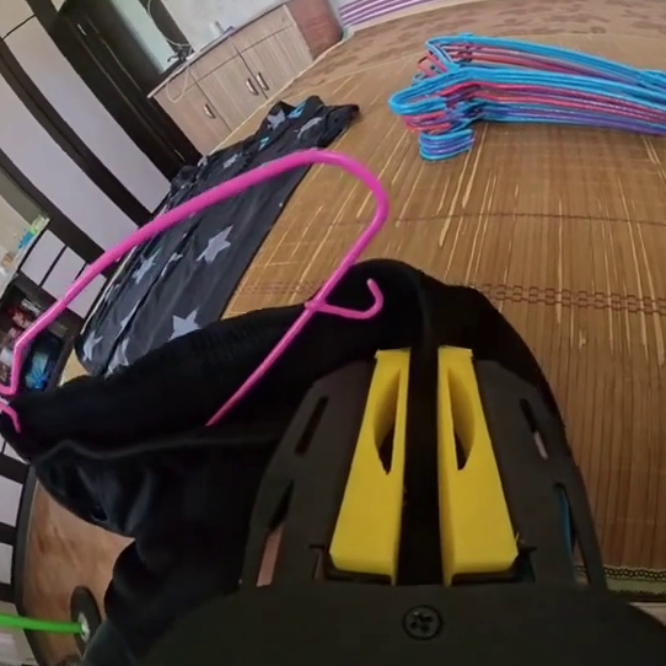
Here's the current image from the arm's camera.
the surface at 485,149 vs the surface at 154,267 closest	the surface at 485,149
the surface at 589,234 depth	8.5 inches
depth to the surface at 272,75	58.4 inches
